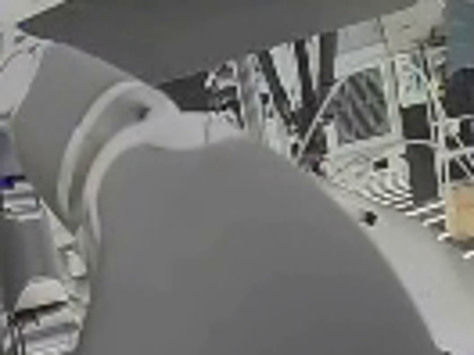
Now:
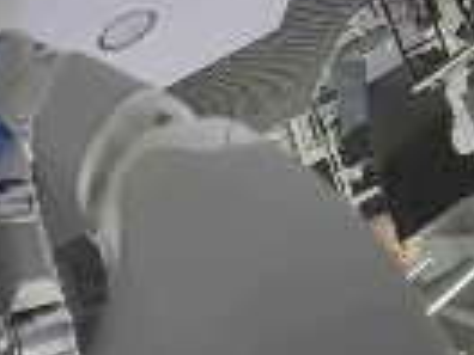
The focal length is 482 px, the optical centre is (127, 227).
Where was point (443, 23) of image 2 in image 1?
out of view
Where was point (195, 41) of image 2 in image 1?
out of view
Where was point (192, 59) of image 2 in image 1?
out of view
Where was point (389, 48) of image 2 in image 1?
out of view
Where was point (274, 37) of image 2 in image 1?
out of view
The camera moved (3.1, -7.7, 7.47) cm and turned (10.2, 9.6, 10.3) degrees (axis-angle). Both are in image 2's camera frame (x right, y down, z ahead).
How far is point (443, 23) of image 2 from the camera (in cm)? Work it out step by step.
In image 1: out of view, so can't triangulate
Estimated depth ≈ 221.9 cm
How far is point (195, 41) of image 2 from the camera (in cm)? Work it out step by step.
In image 1: out of view, so can't triangulate
Estimated depth ≈ 21.4 cm
